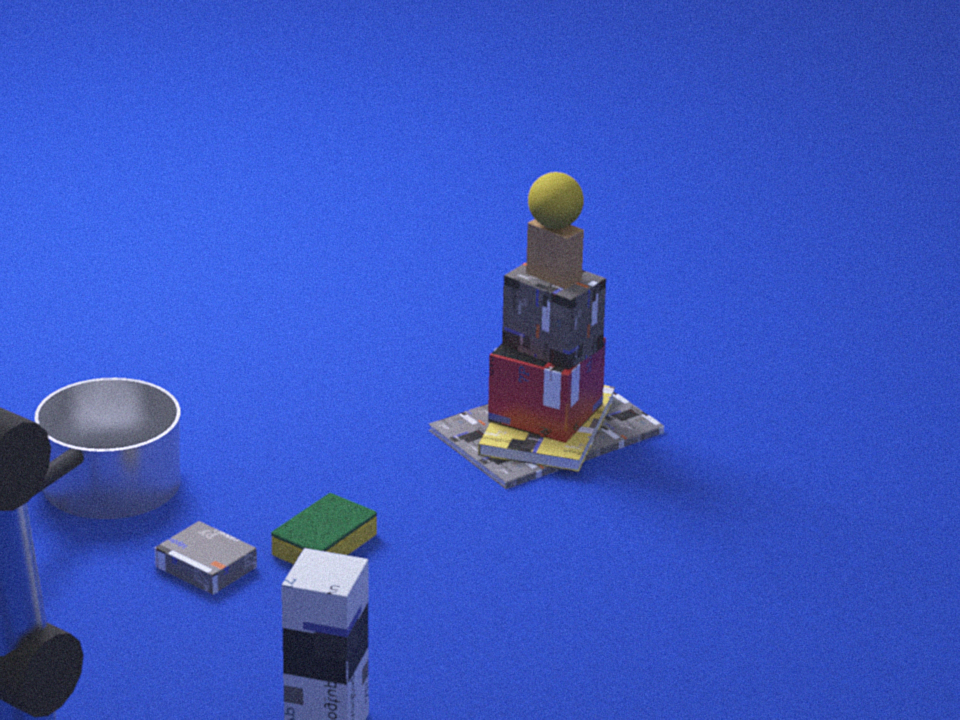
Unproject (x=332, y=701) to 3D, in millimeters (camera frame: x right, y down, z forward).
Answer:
(-152, 351, 2925)

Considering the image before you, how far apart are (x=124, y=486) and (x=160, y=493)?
2.11 inches

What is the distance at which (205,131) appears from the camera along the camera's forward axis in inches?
168.68

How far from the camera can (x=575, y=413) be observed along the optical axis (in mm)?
3457

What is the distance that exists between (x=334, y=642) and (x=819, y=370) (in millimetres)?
1019

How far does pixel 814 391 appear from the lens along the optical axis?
362.9cm

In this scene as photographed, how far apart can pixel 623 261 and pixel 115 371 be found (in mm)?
742

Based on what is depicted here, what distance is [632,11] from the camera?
15.511 feet

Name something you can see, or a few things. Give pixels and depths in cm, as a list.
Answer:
- sponge (325, 529): 326.5 cm
- box (555, 254): 337.9 cm

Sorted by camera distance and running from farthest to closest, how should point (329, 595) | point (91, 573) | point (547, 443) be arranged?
point (547, 443) > point (91, 573) > point (329, 595)

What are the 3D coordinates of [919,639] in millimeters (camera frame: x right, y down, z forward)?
(486, 309, 3150)

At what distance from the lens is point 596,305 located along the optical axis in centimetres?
342.0

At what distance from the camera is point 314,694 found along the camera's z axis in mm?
2928

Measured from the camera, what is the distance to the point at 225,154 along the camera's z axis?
4.215m

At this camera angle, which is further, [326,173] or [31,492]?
[326,173]

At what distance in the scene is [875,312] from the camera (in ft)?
12.526

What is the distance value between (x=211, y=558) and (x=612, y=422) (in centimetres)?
58.2

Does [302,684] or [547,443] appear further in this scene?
[547,443]
